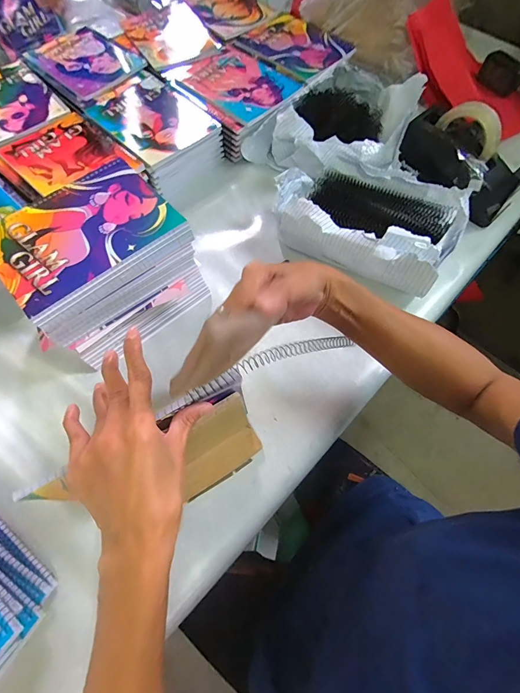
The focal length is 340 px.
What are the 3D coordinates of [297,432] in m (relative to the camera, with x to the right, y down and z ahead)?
(0.049, 0.110, 0.423)

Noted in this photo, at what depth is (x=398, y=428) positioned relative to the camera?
3.966 feet

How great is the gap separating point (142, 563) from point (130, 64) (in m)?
0.839

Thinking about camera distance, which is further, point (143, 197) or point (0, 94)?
point (0, 94)

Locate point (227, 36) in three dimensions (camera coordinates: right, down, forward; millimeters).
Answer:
(-68, -653, 719)

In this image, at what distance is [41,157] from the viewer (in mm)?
551

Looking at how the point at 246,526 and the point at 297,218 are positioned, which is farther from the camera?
the point at 297,218

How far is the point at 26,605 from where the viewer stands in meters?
0.327

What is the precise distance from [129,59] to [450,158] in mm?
633

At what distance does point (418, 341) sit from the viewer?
13.39 inches

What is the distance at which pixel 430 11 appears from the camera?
2.175ft

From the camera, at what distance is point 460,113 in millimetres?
539

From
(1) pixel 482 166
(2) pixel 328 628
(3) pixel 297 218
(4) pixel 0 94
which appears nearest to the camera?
(2) pixel 328 628

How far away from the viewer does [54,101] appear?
61.3 cm

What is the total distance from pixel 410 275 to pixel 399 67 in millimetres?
543

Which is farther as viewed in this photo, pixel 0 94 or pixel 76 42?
pixel 76 42

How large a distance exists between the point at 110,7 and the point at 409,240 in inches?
43.21

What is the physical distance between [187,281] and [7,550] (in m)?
0.380

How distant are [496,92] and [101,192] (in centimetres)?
90.5

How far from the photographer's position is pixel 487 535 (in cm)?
24.3

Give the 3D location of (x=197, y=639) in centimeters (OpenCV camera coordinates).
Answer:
(-9.4, 44.5, 50.3)

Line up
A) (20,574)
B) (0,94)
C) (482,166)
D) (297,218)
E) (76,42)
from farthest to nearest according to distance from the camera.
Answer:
(76,42), (0,94), (482,166), (297,218), (20,574)

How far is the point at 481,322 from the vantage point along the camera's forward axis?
4.792 feet
